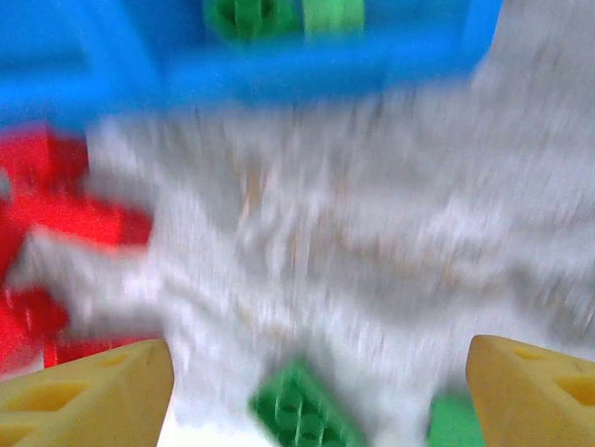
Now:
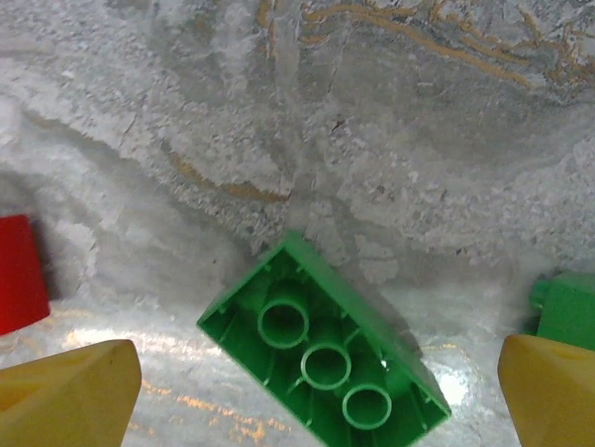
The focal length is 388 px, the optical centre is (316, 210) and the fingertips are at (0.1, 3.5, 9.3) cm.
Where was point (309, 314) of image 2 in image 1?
[302, 411]
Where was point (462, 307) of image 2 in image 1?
[392, 413]
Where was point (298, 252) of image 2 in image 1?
[300, 373]
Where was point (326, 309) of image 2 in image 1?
[312, 408]
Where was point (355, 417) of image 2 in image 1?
out of view
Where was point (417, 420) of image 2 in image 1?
out of view
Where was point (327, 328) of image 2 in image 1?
[312, 420]
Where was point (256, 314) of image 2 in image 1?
[274, 409]
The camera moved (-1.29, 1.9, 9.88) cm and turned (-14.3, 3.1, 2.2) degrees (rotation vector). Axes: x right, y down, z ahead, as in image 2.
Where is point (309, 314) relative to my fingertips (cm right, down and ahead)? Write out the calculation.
In image 1: (302, 411)
Lens distortion: small
Corrected for the turn = (302, 411) rotated by (14.3, -3.1, -2.2) degrees = (288, 301)
Disparity in x = 288 - 309 = -21 px
Pixels from centre = 288 - 316 = -28 px
Depth = (focal length * move right - pixels from centre * move ahead) / disparity = (388 * (-1.29) - (-28) * 9.88) / (-21) = (-500.52 - (-276.64)) / (-21) = -223.88 / (-21) = 10.7 cm
Right of the camera = (x - centre x) * depth / focal length = (309 - 316) * 10.7 / 388 = -0.2 cm
Down from the camera = (y - centre y) * depth / focal length = (314 - 210) * 10.7 / 388 = 2.9 cm
Offset = (right, down, depth) - fingertips = (-0.2, 2.9, 10.7) - (0.1, 3.5, 9.3) = (-0.3, -0.6, 1.4) cm
Would the fingertips close on that exact spot? no
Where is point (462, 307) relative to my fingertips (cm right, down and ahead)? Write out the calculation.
In image 1: (392, 413)
Lens distortion: small
Corrected for the turn = (392, 413) rotated by (14.3, -3.1, -2.2) degrees = (370, 298)
Disparity in x = 370 - 462 = -92 px
Pixels from centre = 370 - 316 = 54 px
Depth = (focal length * move right - pixels from centre * move ahead) / disparity = (388 * (-1.29) - 54 * 9.88) / (-92) = (-500.52 - 533.52) / (-92) = -1034.04 / (-92) = 11.2 cm
Right of the camera = (x - centre x) * depth / focal length = (462 - 316) * 11.2 / 388 = 4.2 cm
Down from the camera = (y - centre y) * depth / focal length = (307 - 210) * 11.2 / 388 = 2.8 cm
Offset = (right, down, depth) - fingertips = (4.2, 2.8, 11.2) - (0.1, 3.5, 9.3) = (4.1, -0.7, 1.9) cm
Would the fingertips close on that exact spot? no
